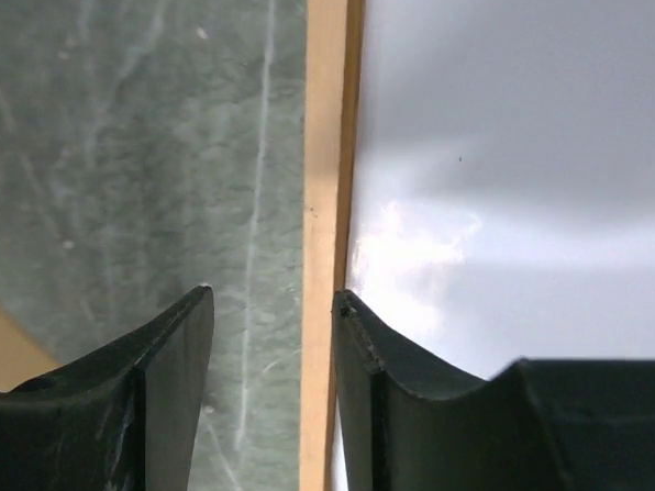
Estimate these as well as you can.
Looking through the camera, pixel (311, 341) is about 22 cm away.
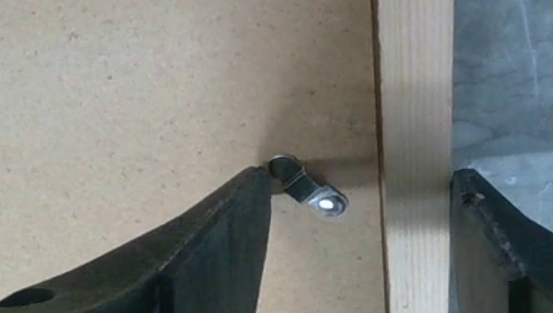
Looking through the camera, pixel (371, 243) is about 17 cm away.
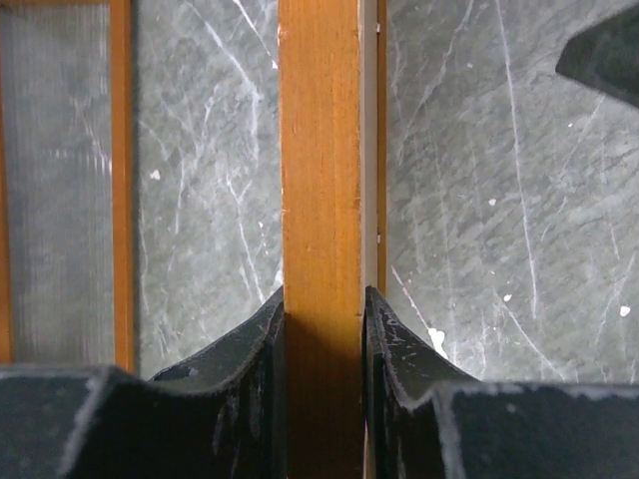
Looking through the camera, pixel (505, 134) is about 40 cm away.
